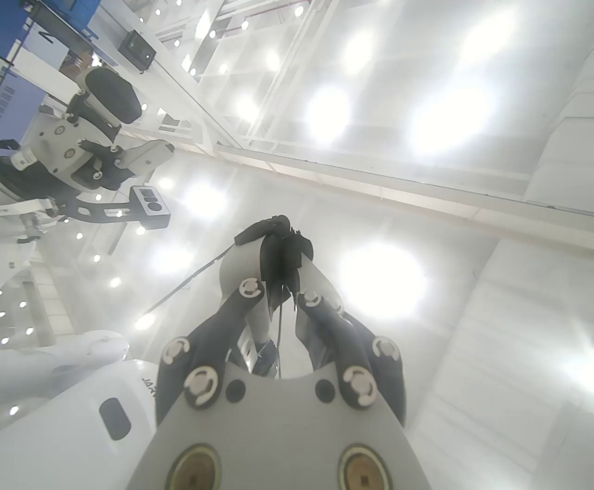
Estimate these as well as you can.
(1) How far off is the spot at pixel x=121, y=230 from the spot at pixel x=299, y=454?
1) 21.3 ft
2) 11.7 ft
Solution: 1)
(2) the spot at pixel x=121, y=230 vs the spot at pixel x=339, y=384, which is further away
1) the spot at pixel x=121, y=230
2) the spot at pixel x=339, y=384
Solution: 1)
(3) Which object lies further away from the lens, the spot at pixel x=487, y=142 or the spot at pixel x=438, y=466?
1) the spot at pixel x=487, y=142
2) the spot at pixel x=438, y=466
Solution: 1)
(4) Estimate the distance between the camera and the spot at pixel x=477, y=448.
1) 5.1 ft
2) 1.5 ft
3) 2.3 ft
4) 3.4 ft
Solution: 1)
